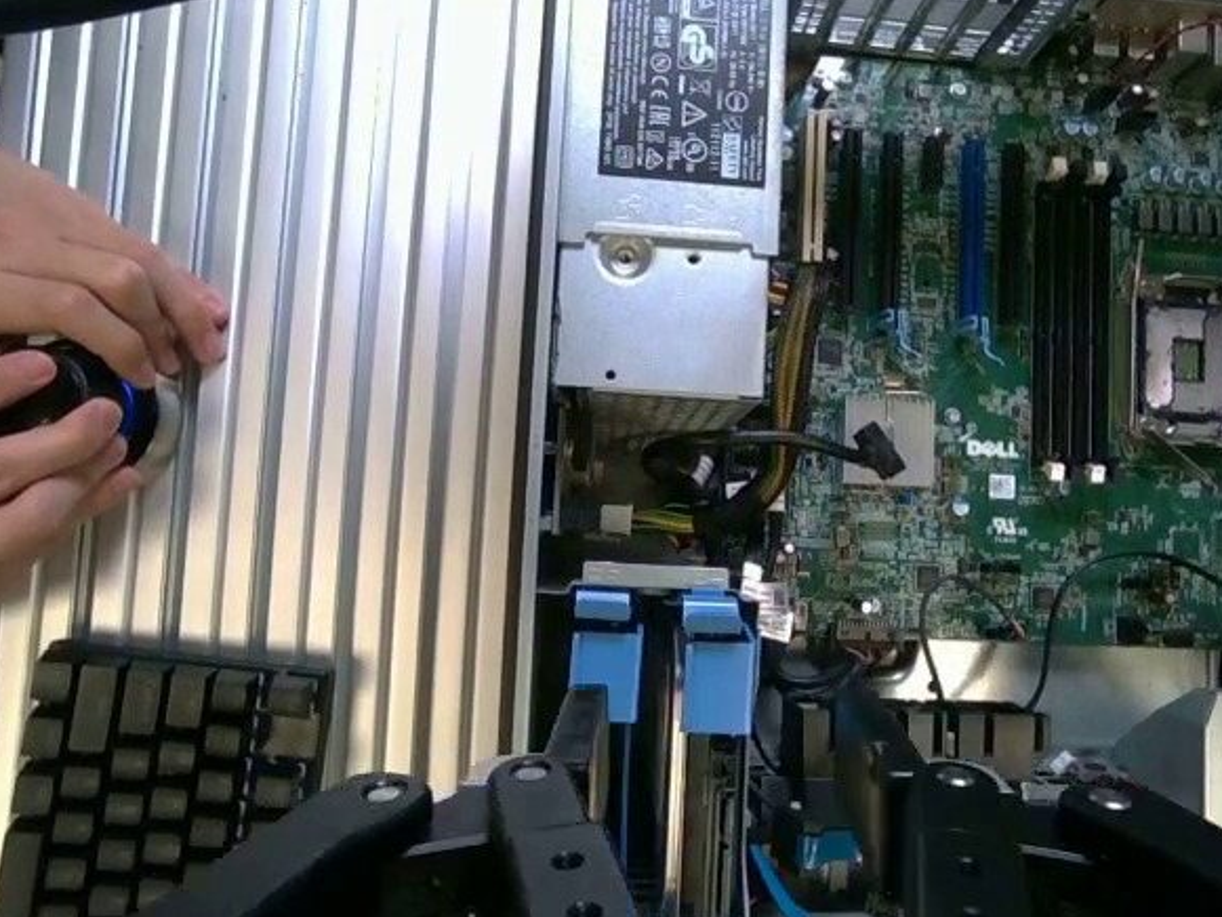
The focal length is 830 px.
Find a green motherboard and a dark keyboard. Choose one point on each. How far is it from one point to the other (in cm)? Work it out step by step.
Green motherboard: at (1004, 520), depth ≈ 40.3 cm
Dark keyboard: at (158, 760), depth ≈ 35.6 cm
Difference in the image plane ≈ 40.0 cm
Depth difference = 40.3 − 35.6 = 4.7 cm
Straight-line distance = √(difference in the image plane² + depth difference²) = √(40.0² + 4.7²) = 40.3 cm
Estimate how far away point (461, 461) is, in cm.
40.6
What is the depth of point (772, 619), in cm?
33.3
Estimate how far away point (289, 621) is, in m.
0.40
